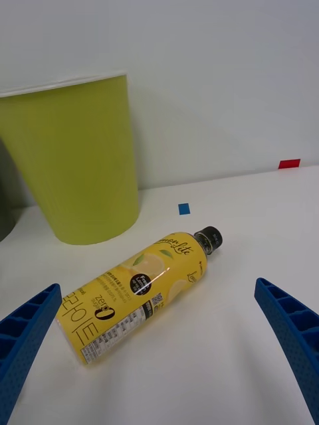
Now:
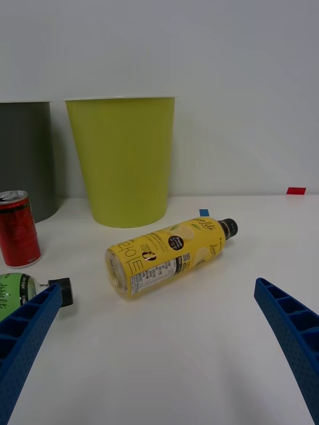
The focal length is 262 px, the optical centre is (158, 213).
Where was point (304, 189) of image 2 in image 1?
[298, 161]
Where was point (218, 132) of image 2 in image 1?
[190, 107]
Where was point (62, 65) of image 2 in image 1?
out of view
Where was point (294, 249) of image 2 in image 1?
[293, 252]
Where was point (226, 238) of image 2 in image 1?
[209, 253]
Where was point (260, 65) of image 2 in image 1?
[232, 12]
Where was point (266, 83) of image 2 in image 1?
[243, 36]
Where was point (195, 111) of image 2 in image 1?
[157, 84]
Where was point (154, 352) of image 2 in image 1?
out of view
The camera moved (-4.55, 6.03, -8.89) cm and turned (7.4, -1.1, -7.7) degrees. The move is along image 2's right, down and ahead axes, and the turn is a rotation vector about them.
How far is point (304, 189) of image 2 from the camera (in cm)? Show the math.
Match in image 1: (298, 161)
Lens distortion: small
Without the rotation = (298, 161) rotated by (-7.4, 1.1, 7.7) degrees = (306, 214)
Parallax in y = 214 - 189 = 25 px
Pixels from centre = 214 - 213 = 1 px
Depth = (focal length * move down - pixels from centre * move ahead) / parallax = (262 * 6.03 - 1 * (-8.89)) / 25 = (1579.86 - (-8.89)) / 25 = 1588.75 / 25 = 63.5 cm
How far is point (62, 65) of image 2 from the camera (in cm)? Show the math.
Match in image 1: out of view, so can't triangulate
Depth: about 52.6 cm
